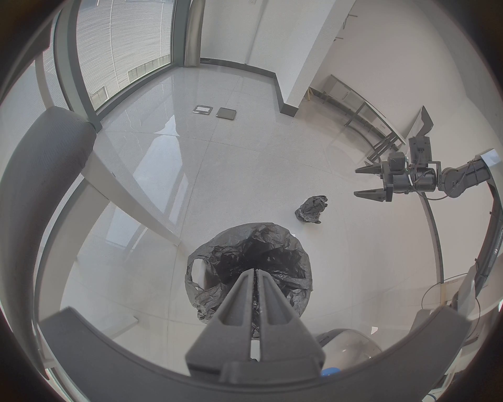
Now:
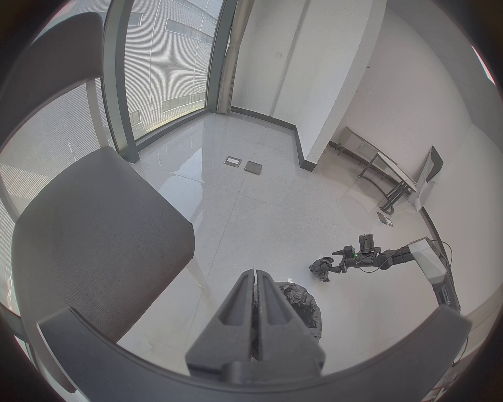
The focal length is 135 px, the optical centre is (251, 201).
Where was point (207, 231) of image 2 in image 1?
[177, 183]
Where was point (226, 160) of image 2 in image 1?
[195, 109]
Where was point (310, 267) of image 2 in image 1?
[298, 211]
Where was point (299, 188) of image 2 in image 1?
[279, 133]
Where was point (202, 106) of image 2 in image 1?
[168, 61]
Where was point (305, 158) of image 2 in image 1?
[285, 102]
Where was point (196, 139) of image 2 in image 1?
[162, 94]
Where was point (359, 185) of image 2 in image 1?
[346, 134]
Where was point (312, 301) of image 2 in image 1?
[297, 245]
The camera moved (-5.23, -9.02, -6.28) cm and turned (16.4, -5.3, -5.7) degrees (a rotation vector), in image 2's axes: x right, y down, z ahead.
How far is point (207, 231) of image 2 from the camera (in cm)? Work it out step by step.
In image 1: (177, 183)
Lens distortion: too large to triangulate
Estimated depth ≈ 61.5 cm
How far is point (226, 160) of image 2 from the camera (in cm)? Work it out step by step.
In image 1: (195, 109)
Lens distortion: too large to triangulate
Estimated depth ≈ 102.0 cm
